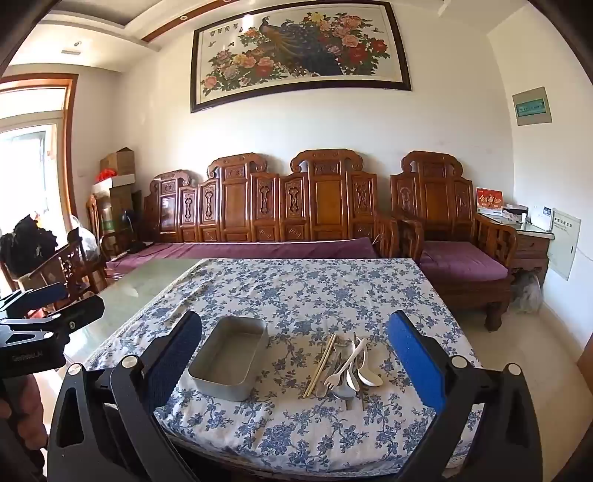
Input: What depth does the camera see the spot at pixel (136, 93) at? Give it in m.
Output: 1.58
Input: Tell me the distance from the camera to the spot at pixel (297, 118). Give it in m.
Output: 1.50
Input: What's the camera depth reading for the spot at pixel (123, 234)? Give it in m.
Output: 1.63
